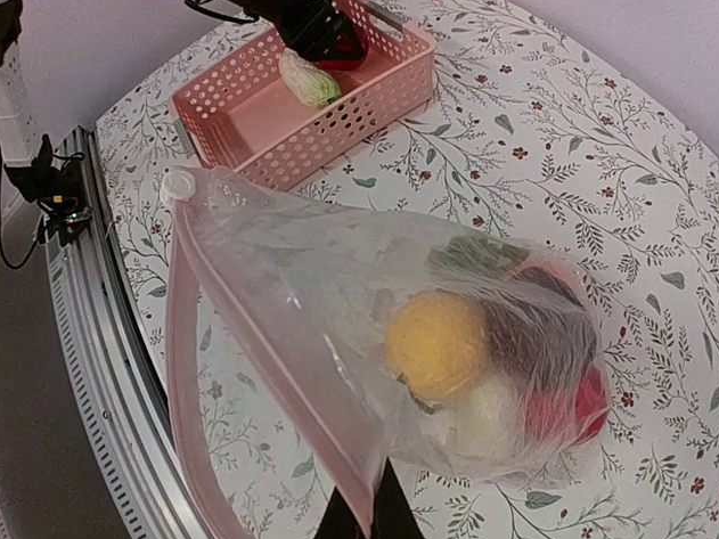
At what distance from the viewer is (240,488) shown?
1.080 ft

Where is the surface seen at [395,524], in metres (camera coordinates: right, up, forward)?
(0.007, -0.047, 0.061)

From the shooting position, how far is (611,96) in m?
0.39

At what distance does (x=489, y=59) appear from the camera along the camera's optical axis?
1.473 ft

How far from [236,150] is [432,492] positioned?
45.2 centimetres

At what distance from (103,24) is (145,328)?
1.941 feet

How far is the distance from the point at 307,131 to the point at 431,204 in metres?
0.15

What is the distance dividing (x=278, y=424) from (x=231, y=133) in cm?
37.5

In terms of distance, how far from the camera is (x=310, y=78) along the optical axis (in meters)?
0.43

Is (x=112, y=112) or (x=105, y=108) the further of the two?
(x=105, y=108)

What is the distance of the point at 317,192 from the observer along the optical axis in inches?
16.81

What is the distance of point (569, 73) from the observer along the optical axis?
41.6 centimetres

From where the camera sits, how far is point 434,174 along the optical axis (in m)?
0.40

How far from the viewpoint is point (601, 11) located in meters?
0.37

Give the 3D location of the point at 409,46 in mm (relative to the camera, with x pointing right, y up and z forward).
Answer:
(59, 264, 405)

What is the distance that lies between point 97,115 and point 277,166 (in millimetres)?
593

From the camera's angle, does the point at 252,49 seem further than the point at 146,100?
No

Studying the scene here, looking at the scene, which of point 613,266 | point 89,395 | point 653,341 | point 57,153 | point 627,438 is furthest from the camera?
point 57,153

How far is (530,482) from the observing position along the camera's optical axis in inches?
10.97

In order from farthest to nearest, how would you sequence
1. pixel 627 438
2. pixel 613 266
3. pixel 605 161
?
pixel 605 161 > pixel 613 266 > pixel 627 438

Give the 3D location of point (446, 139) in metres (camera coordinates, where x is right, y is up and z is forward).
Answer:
(0.098, 0.147, 0.416)

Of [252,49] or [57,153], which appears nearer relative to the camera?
[252,49]

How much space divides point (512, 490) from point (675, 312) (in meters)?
0.23
